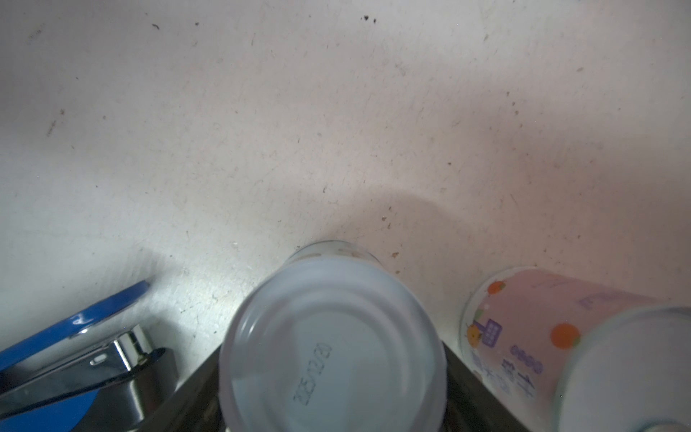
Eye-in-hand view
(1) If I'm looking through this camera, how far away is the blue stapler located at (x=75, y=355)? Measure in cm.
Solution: 12.2 centimetres or so.
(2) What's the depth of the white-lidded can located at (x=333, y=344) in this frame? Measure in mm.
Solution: Roughly 80 millimetres from the viewpoint.
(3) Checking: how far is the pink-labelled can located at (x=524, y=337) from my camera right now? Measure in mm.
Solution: The camera is 99 millimetres from the pink-labelled can located at (x=524, y=337).
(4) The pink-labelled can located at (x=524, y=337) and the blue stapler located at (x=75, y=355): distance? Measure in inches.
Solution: About 8.3 inches apart.
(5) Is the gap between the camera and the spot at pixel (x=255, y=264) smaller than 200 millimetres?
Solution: Yes
